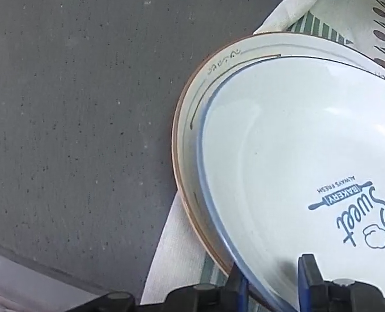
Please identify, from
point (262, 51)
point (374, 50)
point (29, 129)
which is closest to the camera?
point (29, 129)

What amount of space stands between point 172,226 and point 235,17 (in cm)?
18.5

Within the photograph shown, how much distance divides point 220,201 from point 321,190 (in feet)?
0.200

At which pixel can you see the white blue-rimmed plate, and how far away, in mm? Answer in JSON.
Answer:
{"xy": [359, 165], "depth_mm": 205}

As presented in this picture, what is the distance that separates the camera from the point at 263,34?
0.820ft

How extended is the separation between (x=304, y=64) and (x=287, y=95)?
0.024 m

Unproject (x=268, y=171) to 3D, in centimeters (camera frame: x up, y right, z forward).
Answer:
(-0.7, 3.7, 19.0)

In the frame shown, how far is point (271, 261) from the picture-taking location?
0.160 m

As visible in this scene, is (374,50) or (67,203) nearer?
(67,203)

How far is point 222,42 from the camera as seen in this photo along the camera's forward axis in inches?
11.30

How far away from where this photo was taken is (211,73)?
8.53 inches

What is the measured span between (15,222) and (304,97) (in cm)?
17.4

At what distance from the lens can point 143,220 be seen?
20.8 cm

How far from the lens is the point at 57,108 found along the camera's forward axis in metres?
0.231

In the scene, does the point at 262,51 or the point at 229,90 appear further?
the point at 262,51

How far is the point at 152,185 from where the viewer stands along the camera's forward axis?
0.220 m

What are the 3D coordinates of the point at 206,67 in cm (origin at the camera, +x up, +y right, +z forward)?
(5.1, 0.7, 21.9)

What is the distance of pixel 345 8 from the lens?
34.6cm
